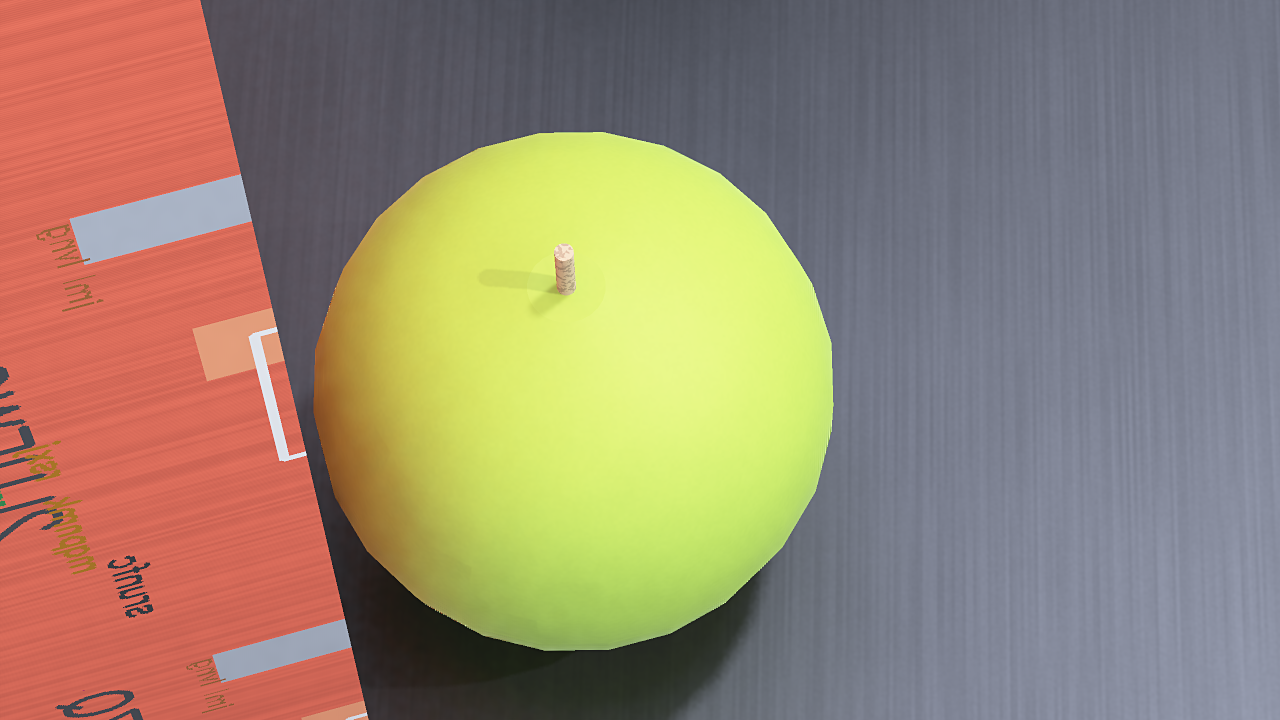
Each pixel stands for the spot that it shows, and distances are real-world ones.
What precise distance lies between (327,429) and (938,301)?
0.102 meters

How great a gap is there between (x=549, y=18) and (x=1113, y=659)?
13.2cm

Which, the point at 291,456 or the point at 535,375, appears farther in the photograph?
the point at 535,375

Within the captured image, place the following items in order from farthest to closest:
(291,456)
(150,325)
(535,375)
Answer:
(535,375) → (291,456) → (150,325)

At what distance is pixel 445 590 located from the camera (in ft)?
1.714

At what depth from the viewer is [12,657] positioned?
0.476m

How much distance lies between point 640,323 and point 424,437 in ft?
0.104

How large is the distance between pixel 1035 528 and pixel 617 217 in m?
0.089

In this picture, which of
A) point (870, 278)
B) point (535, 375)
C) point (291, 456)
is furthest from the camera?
point (870, 278)

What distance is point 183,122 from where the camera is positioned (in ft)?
1.223

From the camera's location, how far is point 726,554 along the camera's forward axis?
52.0 cm

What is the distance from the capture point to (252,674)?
1.652ft

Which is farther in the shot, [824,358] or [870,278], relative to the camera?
[870,278]

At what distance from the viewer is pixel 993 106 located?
0.594 metres

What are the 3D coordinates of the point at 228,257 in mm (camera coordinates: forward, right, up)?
(400, -42, 10)

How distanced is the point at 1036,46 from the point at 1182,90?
0.075 feet

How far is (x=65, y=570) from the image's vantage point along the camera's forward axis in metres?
0.458

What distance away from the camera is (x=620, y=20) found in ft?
1.971

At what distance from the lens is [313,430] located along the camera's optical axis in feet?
1.880

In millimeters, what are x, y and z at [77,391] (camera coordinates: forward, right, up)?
(417, -60, -3)

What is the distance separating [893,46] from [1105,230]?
4.4 centimetres

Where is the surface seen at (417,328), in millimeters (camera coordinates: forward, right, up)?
(512, -29, 4)

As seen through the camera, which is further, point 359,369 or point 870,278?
point 870,278
